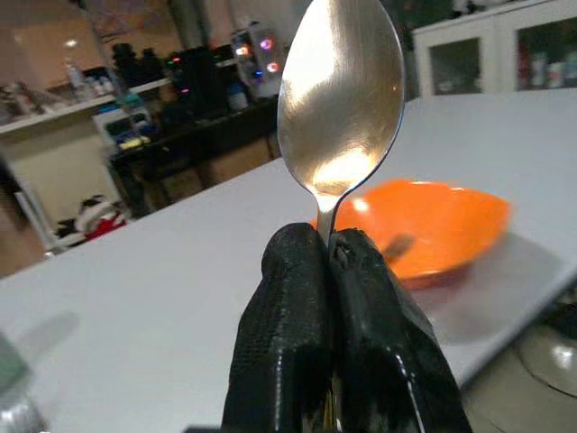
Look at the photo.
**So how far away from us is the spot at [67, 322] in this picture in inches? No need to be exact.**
Relative to the camera, the spot at [67, 322] sits at a depth of 19 inches.

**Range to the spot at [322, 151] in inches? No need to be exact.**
By my estimate, the spot at [322, 151] is 4 inches from the camera.

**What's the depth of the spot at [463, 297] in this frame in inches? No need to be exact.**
The spot at [463, 297] is at a depth of 13 inches.

